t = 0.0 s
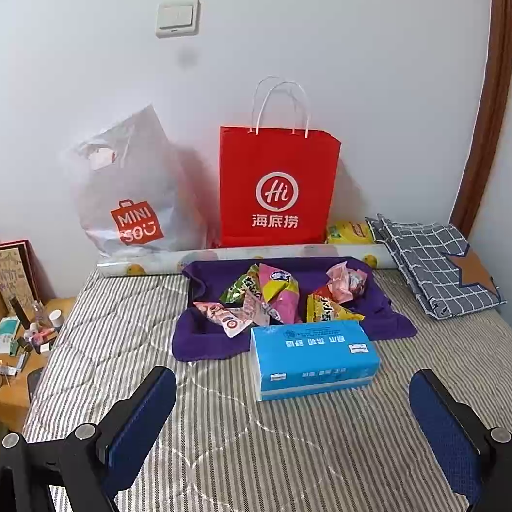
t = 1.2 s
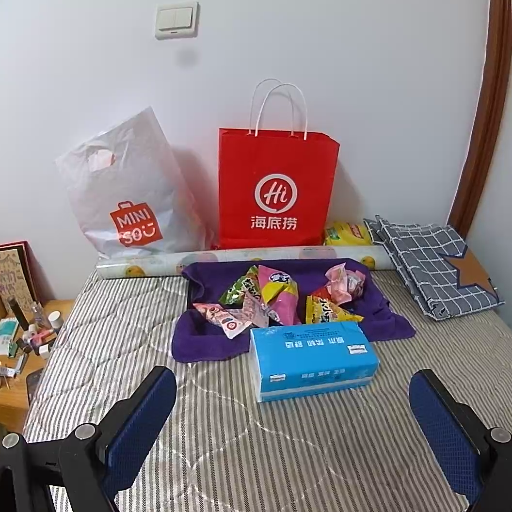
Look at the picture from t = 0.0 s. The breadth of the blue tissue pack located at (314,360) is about ninety-four millimetres.
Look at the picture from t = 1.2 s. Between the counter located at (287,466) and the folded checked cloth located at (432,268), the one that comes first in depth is the counter.
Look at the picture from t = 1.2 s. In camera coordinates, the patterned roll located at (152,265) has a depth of five hundred thirty-six millimetres.
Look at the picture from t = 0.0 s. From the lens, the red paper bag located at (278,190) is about five hundred seventy-three millimetres away.
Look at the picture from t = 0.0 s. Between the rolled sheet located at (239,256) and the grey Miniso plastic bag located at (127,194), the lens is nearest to the grey Miniso plastic bag.
